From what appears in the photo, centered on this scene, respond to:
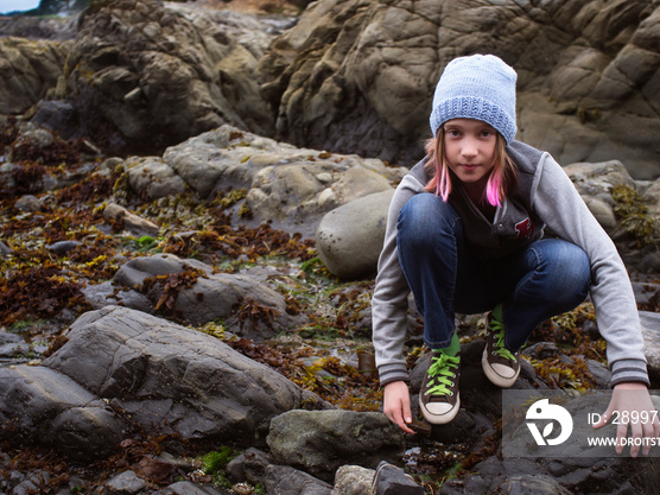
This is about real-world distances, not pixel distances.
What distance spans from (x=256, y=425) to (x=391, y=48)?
1095 centimetres

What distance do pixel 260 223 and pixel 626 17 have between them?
8.46m

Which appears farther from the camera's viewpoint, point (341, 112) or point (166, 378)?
point (341, 112)

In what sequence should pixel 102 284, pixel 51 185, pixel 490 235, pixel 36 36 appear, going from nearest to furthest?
pixel 490 235
pixel 102 284
pixel 51 185
pixel 36 36

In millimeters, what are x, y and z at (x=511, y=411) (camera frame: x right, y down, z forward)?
(1050, 951, 3405)

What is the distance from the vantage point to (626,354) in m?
2.47

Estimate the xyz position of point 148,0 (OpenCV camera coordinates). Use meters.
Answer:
(-5.40, -7.37, 17.27)

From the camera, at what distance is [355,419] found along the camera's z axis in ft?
10.2

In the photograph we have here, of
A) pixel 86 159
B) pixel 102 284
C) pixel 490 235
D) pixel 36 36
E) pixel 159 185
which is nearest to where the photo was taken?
pixel 490 235

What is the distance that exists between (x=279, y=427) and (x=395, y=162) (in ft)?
33.6

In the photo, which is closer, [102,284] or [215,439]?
[215,439]

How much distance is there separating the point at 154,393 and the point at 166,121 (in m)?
13.5

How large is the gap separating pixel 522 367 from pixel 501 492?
3.56 ft

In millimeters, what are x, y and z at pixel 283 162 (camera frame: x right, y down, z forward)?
(-774, -1407, 9576)

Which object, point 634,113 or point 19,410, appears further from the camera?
point 634,113

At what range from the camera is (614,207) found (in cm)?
773

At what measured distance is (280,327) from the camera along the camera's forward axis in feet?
17.2

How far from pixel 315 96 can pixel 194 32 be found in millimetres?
5971

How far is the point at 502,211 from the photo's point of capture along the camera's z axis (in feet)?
9.57

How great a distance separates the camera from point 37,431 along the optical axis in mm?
3168

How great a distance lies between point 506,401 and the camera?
3.48m

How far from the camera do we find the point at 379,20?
1318cm

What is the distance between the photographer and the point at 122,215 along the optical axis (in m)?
8.73
